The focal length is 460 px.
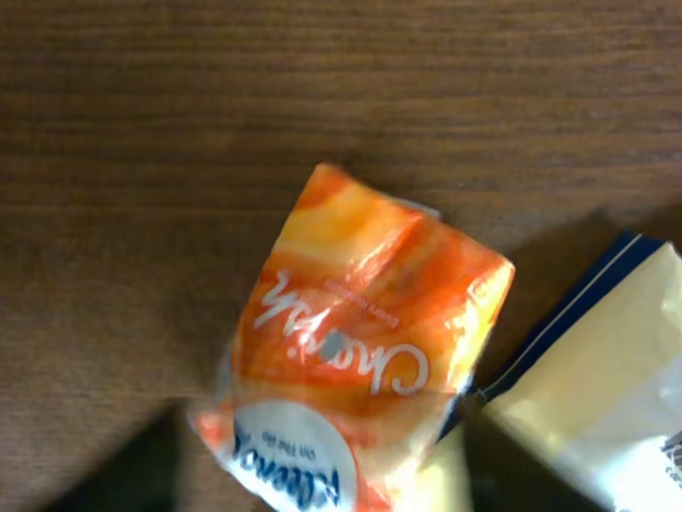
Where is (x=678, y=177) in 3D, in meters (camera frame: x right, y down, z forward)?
(0.092, -0.022, 0.128)

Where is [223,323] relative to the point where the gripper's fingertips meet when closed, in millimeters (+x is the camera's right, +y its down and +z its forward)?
(-29, -14, 37)

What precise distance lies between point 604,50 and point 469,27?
37 mm

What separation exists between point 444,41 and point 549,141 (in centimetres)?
3.9

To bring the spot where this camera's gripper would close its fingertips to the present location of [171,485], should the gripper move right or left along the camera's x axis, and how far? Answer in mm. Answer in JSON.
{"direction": "left", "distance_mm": 27}

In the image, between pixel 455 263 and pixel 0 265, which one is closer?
pixel 455 263

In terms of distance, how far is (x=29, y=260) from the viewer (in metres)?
0.131

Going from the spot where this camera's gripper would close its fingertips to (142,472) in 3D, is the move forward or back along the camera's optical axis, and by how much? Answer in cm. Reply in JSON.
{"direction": "back", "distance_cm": 2.5}

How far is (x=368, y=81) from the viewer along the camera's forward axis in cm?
12.7

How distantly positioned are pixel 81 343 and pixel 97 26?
0.299 feet

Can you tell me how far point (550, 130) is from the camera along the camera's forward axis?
12.8cm

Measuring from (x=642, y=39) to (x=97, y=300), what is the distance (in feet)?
0.552

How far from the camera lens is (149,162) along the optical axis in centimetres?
12.9

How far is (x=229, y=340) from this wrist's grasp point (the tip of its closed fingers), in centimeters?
4.8

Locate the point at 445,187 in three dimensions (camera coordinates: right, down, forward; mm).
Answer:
(29, -19, 129)

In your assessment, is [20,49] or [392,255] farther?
[20,49]

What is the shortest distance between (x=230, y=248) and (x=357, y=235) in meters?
0.048

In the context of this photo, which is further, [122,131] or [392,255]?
[122,131]

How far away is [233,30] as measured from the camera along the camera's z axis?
12.6cm

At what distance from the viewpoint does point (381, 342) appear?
9.4 cm

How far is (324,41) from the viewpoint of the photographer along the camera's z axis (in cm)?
12.6

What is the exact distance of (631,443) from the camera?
9.6 cm

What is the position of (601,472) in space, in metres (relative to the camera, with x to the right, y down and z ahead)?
(0.054, 0.045, 0.096)

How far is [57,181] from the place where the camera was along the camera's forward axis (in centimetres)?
12.9
